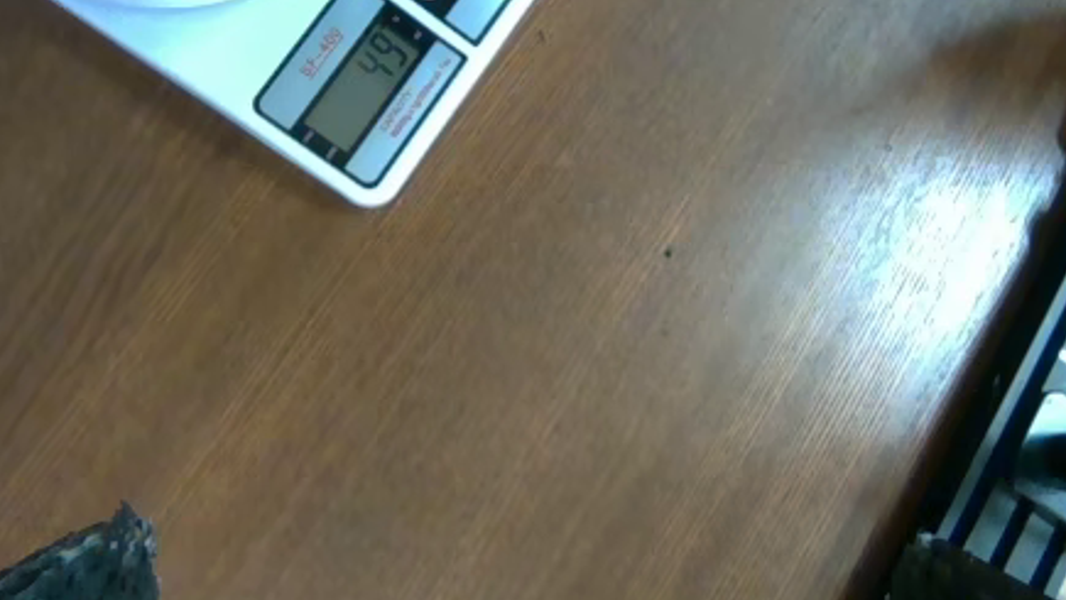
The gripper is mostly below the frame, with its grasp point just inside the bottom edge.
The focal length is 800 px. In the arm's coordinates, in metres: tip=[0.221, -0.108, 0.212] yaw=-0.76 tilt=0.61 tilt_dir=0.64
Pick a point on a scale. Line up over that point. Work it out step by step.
Scale: pixel (334, 37)
Spot straight below the gripper: (466, 455)
Error right in the image ≈ -0.055 m
Error up in the image ≈ 0.161 m
Image right, in the arm's axes = (cos(yaw), sin(yaw)) = (cos(-0.76), sin(-0.76)) = (0.725, -0.689)
Image up, in the arm's axes = (-sin(yaw), cos(yaw)) = (0.689, 0.725)
Move = error right × image right + error up × image up = -0.055 × (0.725, -0.689) + 0.161 × (0.689, 0.725) = (0.071, 0.155) m
Goal = tip + move = (0.221, -0.108) + (0.071, 0.155) = (0.292, 0.047) m
Length of the move = √(0.071² + 0.155²) = 0.170 m
Already lined up (within 0.02 m)? 0.170 ≥ 0.02, so no
